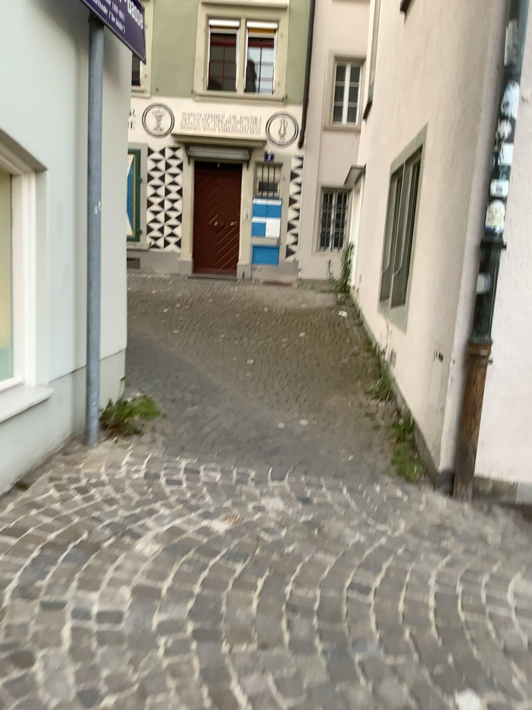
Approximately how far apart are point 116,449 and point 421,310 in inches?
90.4

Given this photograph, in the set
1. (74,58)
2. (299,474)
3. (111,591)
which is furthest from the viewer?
(299,474)

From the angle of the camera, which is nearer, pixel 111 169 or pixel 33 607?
pixel 33 607

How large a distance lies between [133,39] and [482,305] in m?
2.50

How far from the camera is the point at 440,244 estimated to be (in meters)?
3.81

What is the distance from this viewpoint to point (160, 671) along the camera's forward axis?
72.8 inches

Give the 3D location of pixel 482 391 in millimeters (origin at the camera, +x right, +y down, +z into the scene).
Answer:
(1226, 217, 3373)

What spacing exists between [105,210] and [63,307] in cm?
85

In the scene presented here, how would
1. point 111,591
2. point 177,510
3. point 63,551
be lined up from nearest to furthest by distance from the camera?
1. point 111,591
2. point 63,551
3. point 177,510

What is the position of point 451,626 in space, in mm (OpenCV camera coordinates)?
(698, 1035, 2236)

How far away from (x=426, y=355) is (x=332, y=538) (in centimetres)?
160

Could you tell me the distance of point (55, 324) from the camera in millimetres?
3250

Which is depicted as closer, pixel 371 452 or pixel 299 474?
pixel 299 474

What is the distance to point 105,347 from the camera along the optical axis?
3.97m

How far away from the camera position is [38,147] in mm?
2916

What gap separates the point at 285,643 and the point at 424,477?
187 centimetres

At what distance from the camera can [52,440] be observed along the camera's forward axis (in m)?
3.27

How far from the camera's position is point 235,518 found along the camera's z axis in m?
2.88

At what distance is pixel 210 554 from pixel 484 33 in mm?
3045

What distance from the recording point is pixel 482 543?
2938mm

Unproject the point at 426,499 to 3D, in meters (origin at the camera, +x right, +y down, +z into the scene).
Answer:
(0.91, 0.84, 3.38)

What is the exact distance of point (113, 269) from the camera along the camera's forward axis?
3998 mm

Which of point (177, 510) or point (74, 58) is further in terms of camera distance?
point (74, 58)
